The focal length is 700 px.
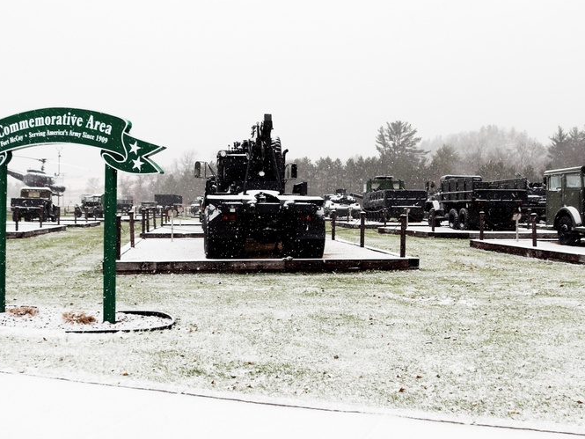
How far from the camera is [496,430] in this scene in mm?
4039

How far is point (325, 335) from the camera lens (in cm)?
716

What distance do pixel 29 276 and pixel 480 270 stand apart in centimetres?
870

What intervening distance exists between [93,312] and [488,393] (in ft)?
16.5

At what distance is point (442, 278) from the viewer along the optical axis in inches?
499

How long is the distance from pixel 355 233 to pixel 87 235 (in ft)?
35.7

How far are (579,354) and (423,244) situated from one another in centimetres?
1626

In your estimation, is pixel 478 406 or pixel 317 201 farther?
pixel 317 201

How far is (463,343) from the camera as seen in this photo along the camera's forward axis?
6.81 meters

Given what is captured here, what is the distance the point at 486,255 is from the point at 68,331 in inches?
520

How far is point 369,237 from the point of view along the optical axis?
2652 cm

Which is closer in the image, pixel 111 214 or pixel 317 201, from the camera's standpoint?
pixel 111 214

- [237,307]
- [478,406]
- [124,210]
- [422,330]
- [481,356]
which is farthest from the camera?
[124,210]

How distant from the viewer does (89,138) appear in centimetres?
792

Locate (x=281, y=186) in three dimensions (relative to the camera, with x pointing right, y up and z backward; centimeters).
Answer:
(-26, 82, -1728)

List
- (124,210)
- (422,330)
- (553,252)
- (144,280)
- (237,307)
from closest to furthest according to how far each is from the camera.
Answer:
(422,330), (237,307), (144,280), (553,252), (124,210)

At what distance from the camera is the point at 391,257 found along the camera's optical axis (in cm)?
1475

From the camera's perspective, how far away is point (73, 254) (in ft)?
59.2

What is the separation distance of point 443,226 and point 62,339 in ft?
93.8

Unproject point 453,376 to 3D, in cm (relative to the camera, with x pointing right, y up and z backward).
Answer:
(126, -123, -550)

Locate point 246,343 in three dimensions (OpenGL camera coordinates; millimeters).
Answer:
(-431, -1173, -6723)

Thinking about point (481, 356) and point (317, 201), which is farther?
point (317, 201)

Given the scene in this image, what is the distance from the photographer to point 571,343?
6.83 metres
